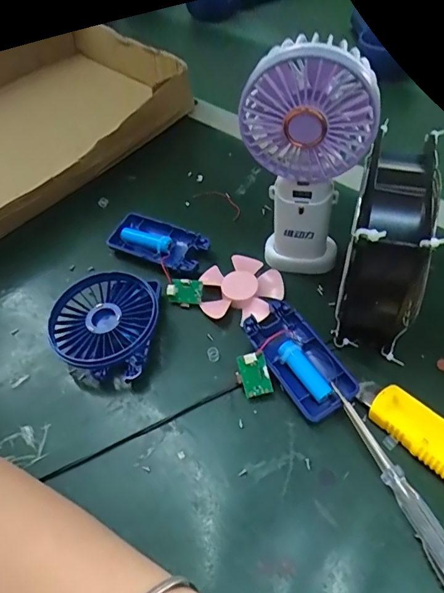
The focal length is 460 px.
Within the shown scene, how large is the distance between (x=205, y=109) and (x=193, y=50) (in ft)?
1.003

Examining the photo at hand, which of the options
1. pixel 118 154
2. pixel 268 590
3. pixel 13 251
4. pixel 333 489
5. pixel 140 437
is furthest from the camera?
pixel 118 154

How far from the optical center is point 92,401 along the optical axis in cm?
35.1

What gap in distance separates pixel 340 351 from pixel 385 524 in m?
0.123

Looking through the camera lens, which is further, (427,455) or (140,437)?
(140,437)

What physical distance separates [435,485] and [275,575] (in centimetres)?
11.5

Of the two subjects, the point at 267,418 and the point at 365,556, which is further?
the point at 267,418

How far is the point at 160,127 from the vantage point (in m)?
0.534

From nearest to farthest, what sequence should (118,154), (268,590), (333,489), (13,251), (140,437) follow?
1. (268,590)
2. (333,489)
3. (140,437)
4. (13,251)
5. (118,154)

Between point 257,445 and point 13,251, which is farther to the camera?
point 13,251

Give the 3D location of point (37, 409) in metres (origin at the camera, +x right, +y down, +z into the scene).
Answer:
(-0.139, 0.085, 0.345)

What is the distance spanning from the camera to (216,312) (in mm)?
378

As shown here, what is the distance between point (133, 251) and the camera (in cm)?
41.9

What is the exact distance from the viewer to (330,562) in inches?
10.60

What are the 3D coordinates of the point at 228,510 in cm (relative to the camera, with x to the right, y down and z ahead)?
(0.4, 13.7, 29.2)

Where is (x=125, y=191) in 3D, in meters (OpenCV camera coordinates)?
(-0.104, -0.113, 0.490)

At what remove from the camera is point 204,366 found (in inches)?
14.07

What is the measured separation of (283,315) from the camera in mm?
361

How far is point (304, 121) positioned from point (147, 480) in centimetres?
25.8

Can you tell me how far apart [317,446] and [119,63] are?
0.581m

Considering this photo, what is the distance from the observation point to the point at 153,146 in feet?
1.734

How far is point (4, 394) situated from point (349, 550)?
0.886 feet

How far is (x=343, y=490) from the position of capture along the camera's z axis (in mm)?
294
